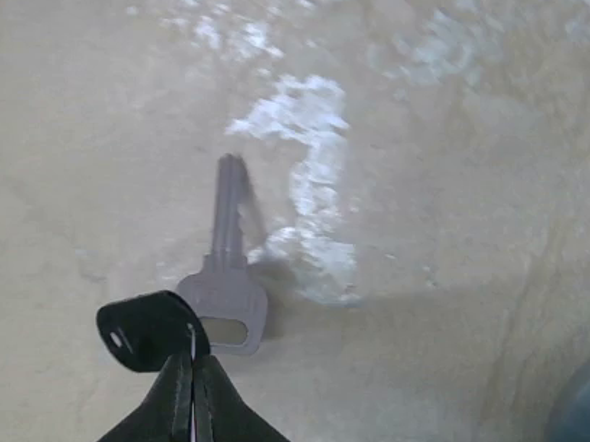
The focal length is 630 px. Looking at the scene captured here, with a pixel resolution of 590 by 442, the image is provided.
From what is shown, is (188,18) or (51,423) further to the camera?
(51,423)

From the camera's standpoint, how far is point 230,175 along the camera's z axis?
17.4 cm

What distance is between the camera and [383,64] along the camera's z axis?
0.153 meters

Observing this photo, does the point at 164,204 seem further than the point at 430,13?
Yes

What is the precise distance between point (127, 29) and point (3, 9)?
0.057 meters

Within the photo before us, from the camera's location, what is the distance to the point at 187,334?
0.155 meters

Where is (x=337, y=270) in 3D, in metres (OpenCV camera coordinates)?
(0.010, 0.013, 0.163)

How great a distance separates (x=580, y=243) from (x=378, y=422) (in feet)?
0.211

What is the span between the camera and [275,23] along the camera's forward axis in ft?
0.536

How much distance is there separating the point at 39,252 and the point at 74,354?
0.038 m

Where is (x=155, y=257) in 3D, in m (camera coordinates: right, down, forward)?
(-0.043, 0.011, 0.188)

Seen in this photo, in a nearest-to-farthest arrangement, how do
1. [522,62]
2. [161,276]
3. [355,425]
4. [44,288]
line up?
[522,62], [355,425], [161,276], [44,288]

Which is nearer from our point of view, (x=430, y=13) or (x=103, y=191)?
(x=430, y=13)

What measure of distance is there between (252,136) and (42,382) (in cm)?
12.4

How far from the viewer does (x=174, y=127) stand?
18.0cm

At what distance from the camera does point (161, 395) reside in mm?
110

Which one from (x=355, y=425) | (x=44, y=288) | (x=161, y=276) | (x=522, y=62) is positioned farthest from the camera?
(x=44, y=288)

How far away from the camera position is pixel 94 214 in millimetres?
197

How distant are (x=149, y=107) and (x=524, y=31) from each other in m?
0.100

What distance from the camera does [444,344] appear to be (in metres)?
0.153

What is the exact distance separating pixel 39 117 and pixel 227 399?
0.137 m

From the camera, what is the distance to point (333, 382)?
0.167m

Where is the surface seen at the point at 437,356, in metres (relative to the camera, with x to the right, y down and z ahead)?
(0.033, 0.032, 0.154)
